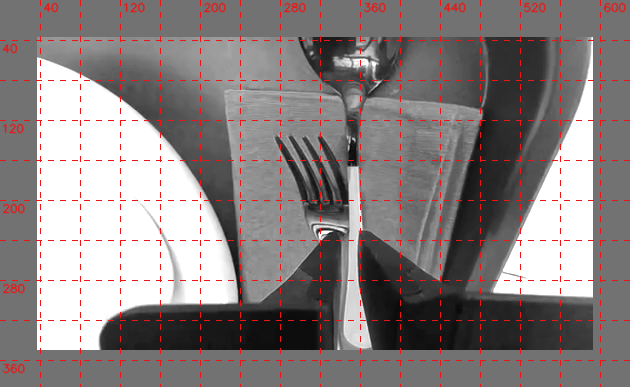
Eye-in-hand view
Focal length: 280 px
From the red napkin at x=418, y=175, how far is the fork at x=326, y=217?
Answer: about 2 inches
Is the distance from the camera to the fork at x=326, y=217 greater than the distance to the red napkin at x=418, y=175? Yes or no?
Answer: yes
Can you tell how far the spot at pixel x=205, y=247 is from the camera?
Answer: about 6 inches
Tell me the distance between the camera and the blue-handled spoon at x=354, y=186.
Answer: about 5 inches
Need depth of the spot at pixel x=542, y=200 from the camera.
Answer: about 4 inches
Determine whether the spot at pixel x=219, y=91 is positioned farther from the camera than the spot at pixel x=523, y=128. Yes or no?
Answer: yes
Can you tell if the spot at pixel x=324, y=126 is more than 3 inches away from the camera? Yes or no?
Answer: yes
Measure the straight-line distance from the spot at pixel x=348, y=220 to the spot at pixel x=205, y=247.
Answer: about 3 inches
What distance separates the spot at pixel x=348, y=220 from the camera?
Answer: about 5 inches
